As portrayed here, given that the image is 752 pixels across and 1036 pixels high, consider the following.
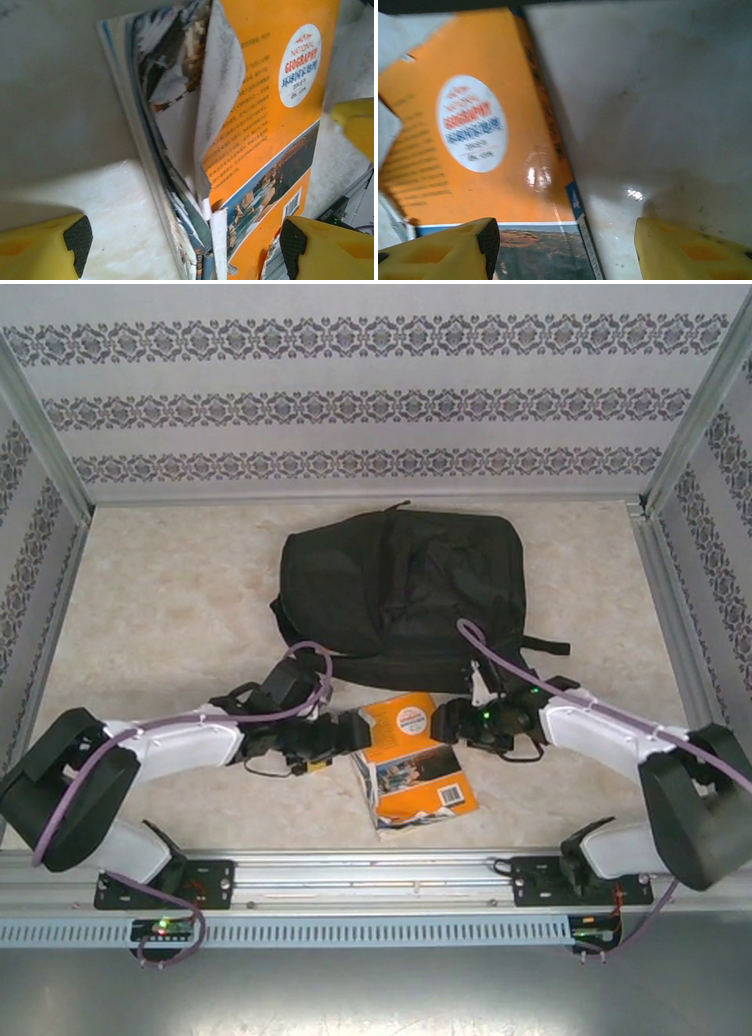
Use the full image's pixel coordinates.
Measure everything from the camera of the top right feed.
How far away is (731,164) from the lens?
2.96 inches

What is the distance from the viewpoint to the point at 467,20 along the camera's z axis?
100 mm

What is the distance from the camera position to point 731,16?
0.215ft

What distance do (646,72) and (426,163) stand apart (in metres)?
0.136

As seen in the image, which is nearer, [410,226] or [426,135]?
[426,135]

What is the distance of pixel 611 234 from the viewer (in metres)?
0.104

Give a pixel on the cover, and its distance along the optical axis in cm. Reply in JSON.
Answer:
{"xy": [495, 146], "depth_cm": 11.2}

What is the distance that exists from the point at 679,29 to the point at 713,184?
5.3cm

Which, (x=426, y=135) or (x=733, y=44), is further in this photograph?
(x=426, y=135)

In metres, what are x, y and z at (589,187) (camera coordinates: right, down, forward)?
(0.011, 0.020, 0.103)

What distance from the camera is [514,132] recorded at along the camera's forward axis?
10.4cm

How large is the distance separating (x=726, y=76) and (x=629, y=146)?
0.038m

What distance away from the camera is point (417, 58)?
4.80 inches

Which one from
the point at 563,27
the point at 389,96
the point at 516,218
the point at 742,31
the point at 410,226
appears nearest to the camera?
the point at 742,31

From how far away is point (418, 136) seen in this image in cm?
13.9

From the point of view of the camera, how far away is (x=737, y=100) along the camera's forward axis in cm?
7.0

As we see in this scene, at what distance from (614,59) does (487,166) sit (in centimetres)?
8.0

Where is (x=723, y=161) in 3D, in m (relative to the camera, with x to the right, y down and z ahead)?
(0.053, 0.006, 0.076)
